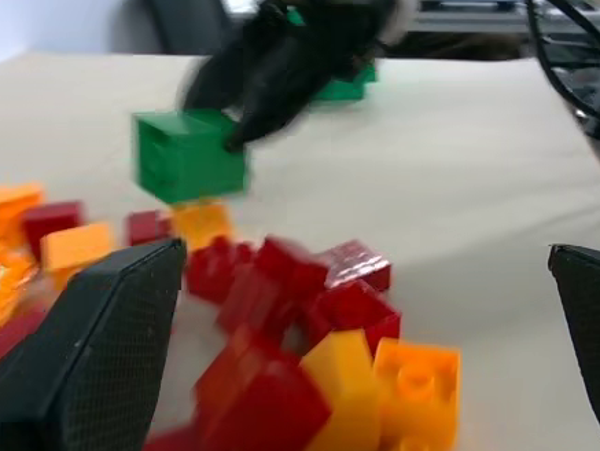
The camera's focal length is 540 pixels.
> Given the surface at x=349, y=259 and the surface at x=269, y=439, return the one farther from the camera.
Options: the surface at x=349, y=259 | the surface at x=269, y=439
the surface at x=349, y=259
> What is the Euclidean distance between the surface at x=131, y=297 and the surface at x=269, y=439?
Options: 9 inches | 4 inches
4 inches
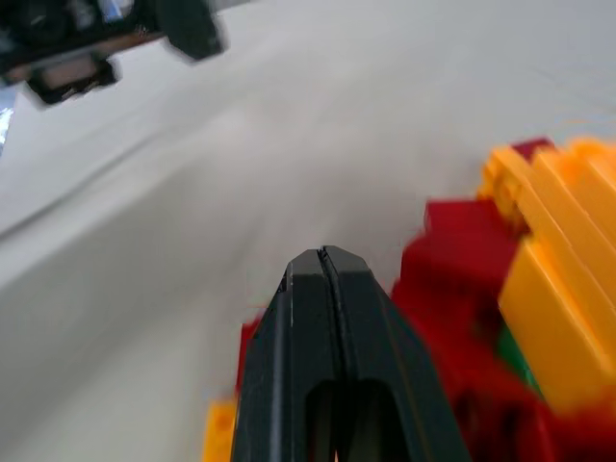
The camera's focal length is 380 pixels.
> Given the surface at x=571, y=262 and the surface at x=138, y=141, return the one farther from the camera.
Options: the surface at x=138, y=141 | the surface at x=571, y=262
the surface at x=138, y=141
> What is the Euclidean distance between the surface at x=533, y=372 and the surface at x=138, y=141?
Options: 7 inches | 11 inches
11 inches
